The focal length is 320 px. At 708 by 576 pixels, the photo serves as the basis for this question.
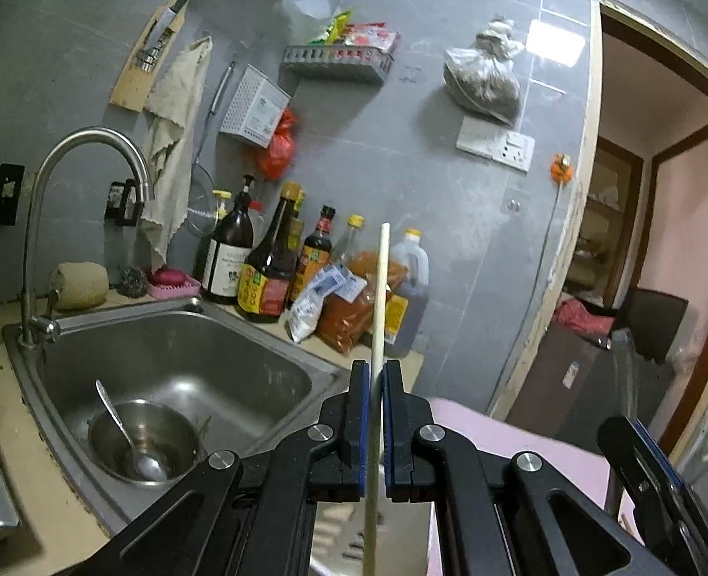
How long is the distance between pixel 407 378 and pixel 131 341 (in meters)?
0.48

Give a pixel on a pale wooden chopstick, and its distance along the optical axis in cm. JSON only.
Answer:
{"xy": [381, 292], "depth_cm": 14.7}

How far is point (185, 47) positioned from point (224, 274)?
0.46m

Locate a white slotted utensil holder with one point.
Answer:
(402, 551)

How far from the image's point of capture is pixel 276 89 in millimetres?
583

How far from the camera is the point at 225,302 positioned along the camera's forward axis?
0.61 metres

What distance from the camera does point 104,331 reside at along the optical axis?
36.6 cm

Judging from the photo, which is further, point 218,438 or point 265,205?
point 265,205

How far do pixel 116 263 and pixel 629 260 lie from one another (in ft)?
7.59

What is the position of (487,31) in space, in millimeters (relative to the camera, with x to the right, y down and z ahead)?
(287, -574, 487)

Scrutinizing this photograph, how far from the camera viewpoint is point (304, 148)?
75.0 cm

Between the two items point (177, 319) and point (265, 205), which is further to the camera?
point (265, 205)

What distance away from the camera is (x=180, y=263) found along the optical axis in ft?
2.01

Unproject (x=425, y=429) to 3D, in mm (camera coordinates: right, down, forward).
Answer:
(19, 38, 78)

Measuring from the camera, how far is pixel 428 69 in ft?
2.07

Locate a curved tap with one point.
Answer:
(92, 134)

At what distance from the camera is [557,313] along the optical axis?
1.54 meters

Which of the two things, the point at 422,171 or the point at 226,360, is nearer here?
the point at 226,360

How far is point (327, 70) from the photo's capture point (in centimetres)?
64.8

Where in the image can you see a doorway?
(671, 230)

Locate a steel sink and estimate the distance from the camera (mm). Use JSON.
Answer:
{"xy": [174, 349], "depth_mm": 509}

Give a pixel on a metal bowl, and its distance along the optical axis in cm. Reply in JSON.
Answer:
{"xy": [143, 442], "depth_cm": 35.6}

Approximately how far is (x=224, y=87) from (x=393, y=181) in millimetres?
435
